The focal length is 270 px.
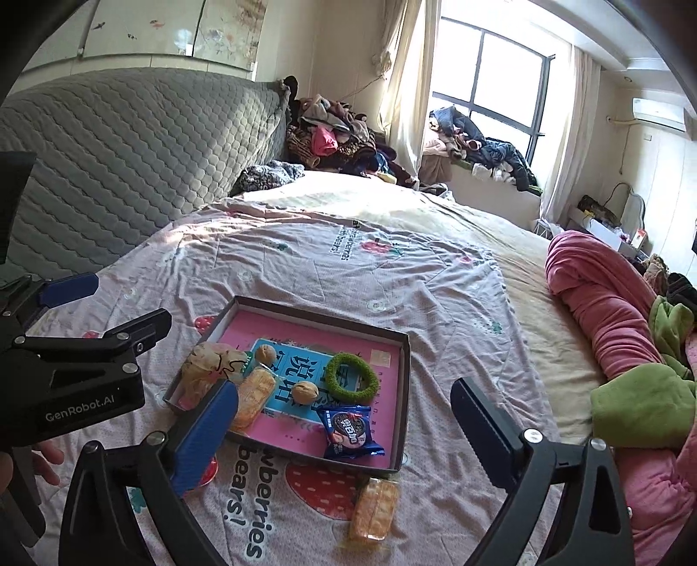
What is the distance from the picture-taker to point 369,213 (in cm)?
96.9

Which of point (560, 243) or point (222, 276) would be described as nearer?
point (222, 276)

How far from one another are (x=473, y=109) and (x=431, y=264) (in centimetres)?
301.6

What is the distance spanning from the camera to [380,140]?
6.718 ft

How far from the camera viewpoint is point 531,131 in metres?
2.185

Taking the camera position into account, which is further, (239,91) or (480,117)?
(480,117)

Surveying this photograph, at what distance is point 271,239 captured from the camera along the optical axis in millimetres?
663

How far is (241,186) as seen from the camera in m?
1.086

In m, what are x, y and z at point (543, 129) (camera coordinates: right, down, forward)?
(2.439, -2.171, 2.092)

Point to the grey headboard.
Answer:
(130, 165)

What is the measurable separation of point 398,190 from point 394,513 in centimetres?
142.8

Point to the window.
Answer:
(500,82)

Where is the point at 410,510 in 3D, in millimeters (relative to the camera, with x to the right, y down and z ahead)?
(74, 237, 235)

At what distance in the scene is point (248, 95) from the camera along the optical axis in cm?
99.5

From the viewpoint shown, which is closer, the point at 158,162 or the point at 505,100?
the point at 158,162

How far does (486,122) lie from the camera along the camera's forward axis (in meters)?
2.324

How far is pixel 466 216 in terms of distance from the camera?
3.909 feet

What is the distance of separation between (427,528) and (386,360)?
26.2cm

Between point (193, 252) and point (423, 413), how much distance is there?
24.01 inches

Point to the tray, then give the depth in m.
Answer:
(402, 392), 0.360 m
